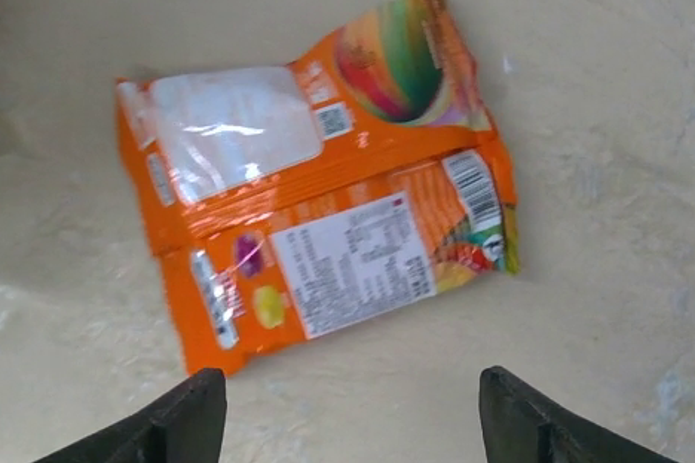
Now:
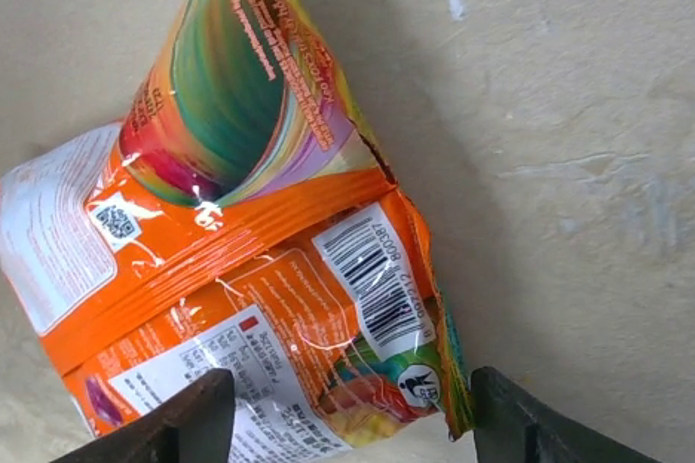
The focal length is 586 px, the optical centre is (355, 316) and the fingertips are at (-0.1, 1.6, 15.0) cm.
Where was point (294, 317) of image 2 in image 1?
[426, 202]
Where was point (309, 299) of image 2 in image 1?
[438, 192]
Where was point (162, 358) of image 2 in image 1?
[332, 218]
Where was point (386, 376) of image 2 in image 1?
[473, 243]
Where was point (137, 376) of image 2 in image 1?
[302, 231]
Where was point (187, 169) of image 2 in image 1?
[389, 100]
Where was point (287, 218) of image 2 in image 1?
[439, 143]
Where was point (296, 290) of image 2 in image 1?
[431, 185]
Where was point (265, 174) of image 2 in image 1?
[430, 116]
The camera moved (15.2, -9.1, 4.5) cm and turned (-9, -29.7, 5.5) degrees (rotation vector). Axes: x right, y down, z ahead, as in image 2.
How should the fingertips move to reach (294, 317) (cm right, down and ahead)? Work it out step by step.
In image 1: (426, 202)
Lens distortion: small
Without the rotation = (426, 202) rotated by (9, 29.7, -5.5) degrees = (783, 34)
Shift in x = 783 - 294 = 489 px
Pixels from centre = 783 - 355 = 428 px
Depth = (focal length × move right - pixels from centre × move ahead) / shift = (586 × 15.2 - 428 × 4.5) / 489 = (8907.2 - 1926) / 489 = 6981.2 / 489 = 14.3 cm
Right of the camera = (x - centre x) × depth / focal length = (294 - 355) × 14.3 / 586 = -1.5 cm
Down from the camera = (y - centre y) × depth / focal length = (317 - 316) × 14.3 / 586 = 0.0 cm
From the fingertips = (right, down, depth) - fingertips = (-1.5, 0.0, 14.3) - (-0.1, 1.6, 15.0) = (-1.4, -1.6, -0.7) cm
Between the fingers? maybe
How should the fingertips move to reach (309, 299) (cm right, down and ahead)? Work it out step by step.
In image 1: (438, 192)
Lens distortion: small
Without the rotation = (438, 192) rotated by (9, 29.7, -5.5) degrees = (802, 16)
Shift in x = 802 - 309 = 493 px
Pixels from centre = 802 - 355 = 447 px
Depth = (focal length × move right - pixels from centre × move ahead) / shift = (586 × 15.2 - 447 × 4.5) / 493 = (8907.2 - 2011.5) / 493 = 6895.7 / 493 = 14.0 cm
Right of the camera = (x - centre x) × depth / focal length = (309 - 355) × 14.0 / 586 = -1.1 cm
Down from the camera = (y - centre y) × depth / focal length = (299 - 316) × 14.0 / 586 = -0.4 cm
From the fingertips = (right, down, depth) - fingertips = (-1.1, -0.4, 14.0) - (-0.1, 1.6, 15.0) = (-1.0, -2.0, -1.0) cm
Between the fingers? no
